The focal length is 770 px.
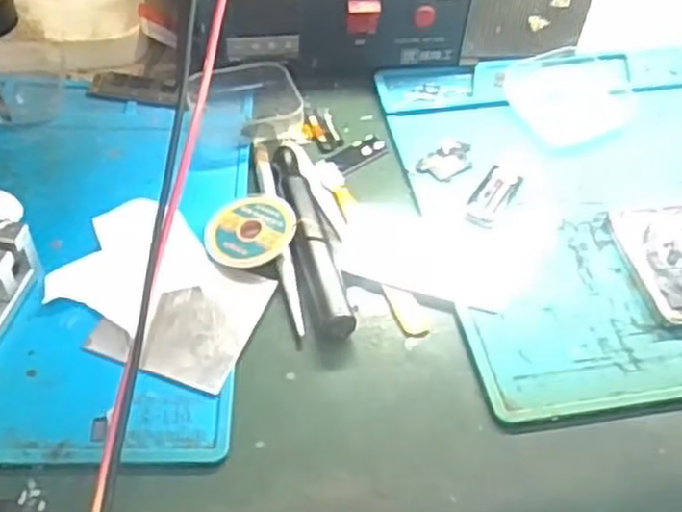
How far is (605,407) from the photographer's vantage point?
0.34 m

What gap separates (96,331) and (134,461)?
69 mm

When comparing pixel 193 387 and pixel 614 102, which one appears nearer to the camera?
pixel 193 387

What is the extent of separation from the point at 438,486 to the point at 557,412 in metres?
0.06

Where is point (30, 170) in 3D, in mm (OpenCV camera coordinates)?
(-171, -47, 415)

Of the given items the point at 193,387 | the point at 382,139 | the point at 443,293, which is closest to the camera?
the point at 193,387

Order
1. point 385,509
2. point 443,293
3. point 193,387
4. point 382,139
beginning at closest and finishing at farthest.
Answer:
point 385,509
point 193,387
point 443,293
point 382,139

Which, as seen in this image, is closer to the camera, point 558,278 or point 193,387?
point 193,387

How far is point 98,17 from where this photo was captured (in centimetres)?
47.9

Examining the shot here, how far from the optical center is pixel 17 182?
0.41 metres

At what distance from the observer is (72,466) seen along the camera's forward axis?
0.31 metres

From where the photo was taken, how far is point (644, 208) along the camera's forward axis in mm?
407

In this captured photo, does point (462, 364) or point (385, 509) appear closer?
point (385, 509)

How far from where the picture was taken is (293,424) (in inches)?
12.85

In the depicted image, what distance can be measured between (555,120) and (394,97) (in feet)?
0.32

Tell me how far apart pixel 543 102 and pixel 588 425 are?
0.22m

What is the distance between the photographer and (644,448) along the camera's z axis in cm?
32.3

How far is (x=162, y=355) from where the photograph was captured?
13.44 inches

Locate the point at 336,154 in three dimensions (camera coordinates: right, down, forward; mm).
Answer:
(-3, -58, 438)

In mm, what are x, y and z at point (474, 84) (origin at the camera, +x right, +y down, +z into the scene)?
(83, -106, 477)

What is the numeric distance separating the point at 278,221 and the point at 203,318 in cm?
6.1

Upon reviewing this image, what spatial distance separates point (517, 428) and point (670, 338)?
9.2 cm

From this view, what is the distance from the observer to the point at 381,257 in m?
0.39
